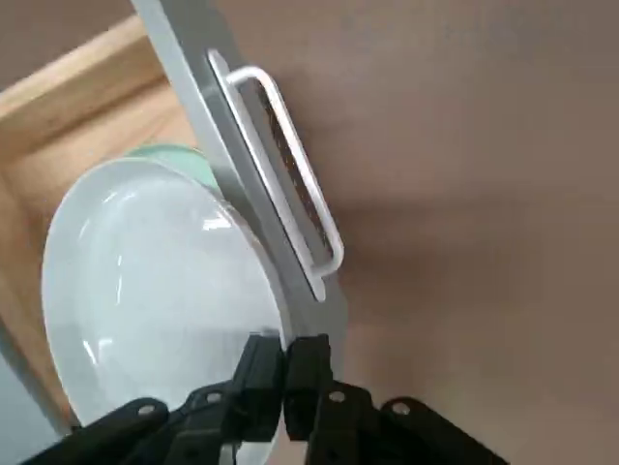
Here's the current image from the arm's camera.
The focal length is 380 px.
The handle @ <228, 79>: how long, in cm? Just the number.
16.5
Let me know whether the handle @ <228, 79> exceeds 2 centimetres in width. True or false?
True
The mint green plate @ <181, 159> is how far from the camera, in cm? Just the number.
36.9
